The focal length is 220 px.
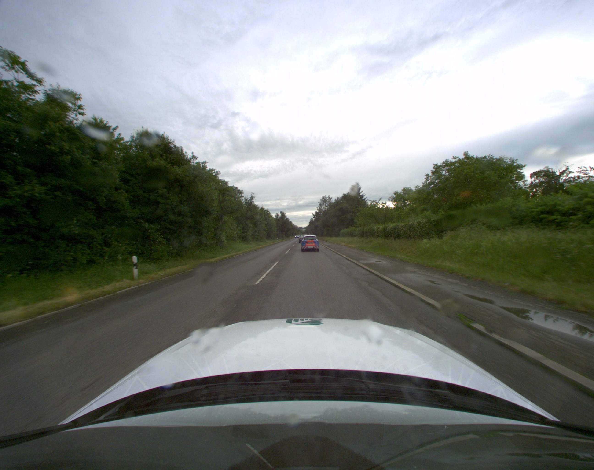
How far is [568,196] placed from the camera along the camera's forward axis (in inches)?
381

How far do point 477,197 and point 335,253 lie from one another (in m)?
17.3

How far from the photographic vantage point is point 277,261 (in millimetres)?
12865

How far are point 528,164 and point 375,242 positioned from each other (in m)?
14.6

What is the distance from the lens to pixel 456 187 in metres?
21.3

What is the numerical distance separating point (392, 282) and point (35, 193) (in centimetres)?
1210

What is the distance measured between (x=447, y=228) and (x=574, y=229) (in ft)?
27.1

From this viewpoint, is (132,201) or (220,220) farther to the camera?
(220,220)

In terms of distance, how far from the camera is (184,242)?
1824cm

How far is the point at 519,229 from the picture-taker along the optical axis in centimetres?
999

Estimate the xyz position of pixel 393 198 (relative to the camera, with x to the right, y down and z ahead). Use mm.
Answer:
(15566, -5909, 37460)

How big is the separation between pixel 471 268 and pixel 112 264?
1622 cm

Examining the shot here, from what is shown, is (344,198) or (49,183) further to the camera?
(344,198)

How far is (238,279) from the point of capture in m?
8.14

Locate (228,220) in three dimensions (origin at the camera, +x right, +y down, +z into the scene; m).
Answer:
(-9.90, -1.80, 30.25)

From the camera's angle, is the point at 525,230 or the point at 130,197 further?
the point at 130,197

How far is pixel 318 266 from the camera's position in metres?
10.6

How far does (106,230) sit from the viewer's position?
1201 centimetres

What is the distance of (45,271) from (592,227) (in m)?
21.4

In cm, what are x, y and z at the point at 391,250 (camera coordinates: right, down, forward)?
(710, 129, 1753)

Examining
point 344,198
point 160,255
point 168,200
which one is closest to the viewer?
point 160,255

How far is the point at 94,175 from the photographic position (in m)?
9.37

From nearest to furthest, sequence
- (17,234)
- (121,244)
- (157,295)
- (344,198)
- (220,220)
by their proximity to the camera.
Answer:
(157,295) → (17,234) → (121,244) → (220,220) → (344,198)
